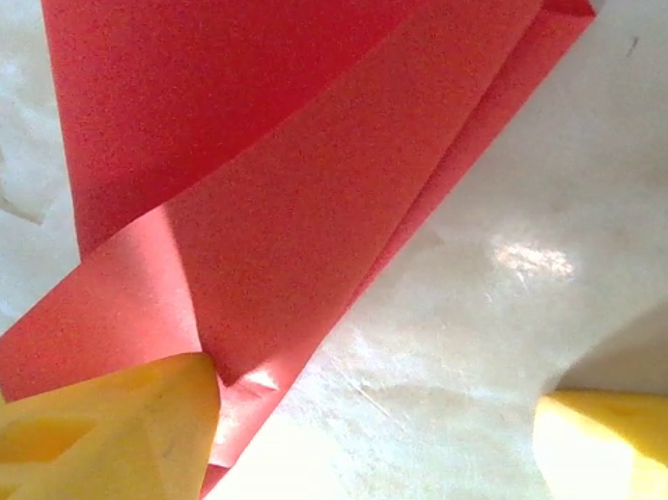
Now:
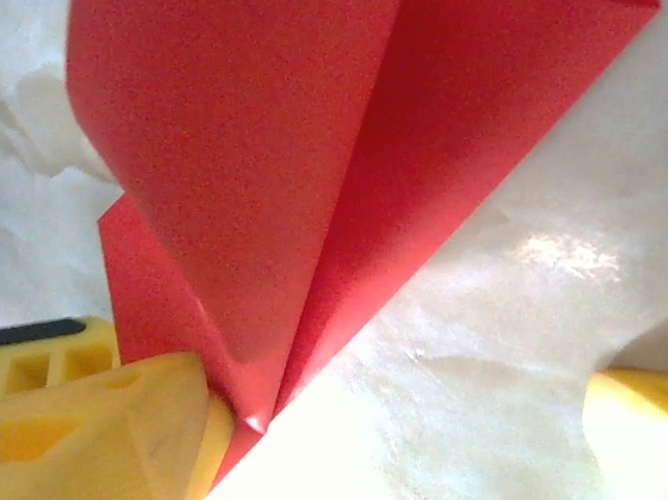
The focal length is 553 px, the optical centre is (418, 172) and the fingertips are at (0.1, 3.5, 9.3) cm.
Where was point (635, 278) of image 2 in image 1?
[574, 295]
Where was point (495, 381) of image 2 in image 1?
[444, 410]
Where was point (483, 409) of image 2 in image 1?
[435, 439]
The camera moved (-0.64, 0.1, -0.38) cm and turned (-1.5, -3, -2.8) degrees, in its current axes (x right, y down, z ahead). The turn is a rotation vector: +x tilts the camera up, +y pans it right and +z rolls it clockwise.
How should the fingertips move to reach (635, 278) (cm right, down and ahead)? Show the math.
In image 1: (574, 295)
Lens distortion: small
Corrected for the turn = (574, 295) rotated by (1.5, 3, 2.8) degrees = (599, 290)
Parallax in x = 599 − 635 = -36 px
Pixels from centre = 599 − 418 = 181 px
Depth = (focal length × move right − pixels from centre × move ahead) ÷ parallax = (553 × (-0.64) − 181 × (-0.38)) ÷ (-36) = (-353.92 − (-68.78)) ÷ (-36) = -285.14 ÷ (-36) = 7.9 cm
Right of the camera = (x − centre x) × depth ÷ focal length = (635 − 418) × 7.9 ÷ 553 = 3.1 cm
Down from the camera = (y − centre y) × depth ÷ focal length = (278 − 172) × 7.9 ÷ 553 = 1.5 cm
From the fingertips = (right, down, depth) − fingertips = (3.1, 1.5, 7.9) − (0.1, 3.5, 9.3) = (3.0, -2.0, -1.4) cm
Would closing now pinch that exact spot? no
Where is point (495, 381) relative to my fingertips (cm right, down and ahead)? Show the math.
In image 1: (444, 410)
Lens distortion: small
Corrected for the turn = (444, 410) rotated by (1.5, 3, 2.8) degrees = (461, 395)
Parallax in x = 461 − 495 = -34 px
Pixels from centre = 461 − 418 = 43 px
Depth = (focal length × move right − pixels from centre × move ahead) ÷ parallax = (553 × (-0.64) − 43 × (-0.38)) ÷ (-34) = (-353.92 − (-16.34)) ÷ (-34) = -337.58 ÷ (-34) = 9.9 cm
Right of the camera = (x − centre x) × depth ÷ focal length = (495 − 418) × 9.9 ÷ 553 = 1.4 cm
Down from the camera = (y − centre y) × depth ÷ focal length = (381 − 172) × 9.9 ÷ 553 = 3.7 cm
From the fingertips = (right, down, depth) − fingertips = (1.4, 3.7, 9.9) − (0.1, 3.5, 9.3) = (1.3, 0.2, 0.6) cm
Would closing now pinch that exact spot? yes
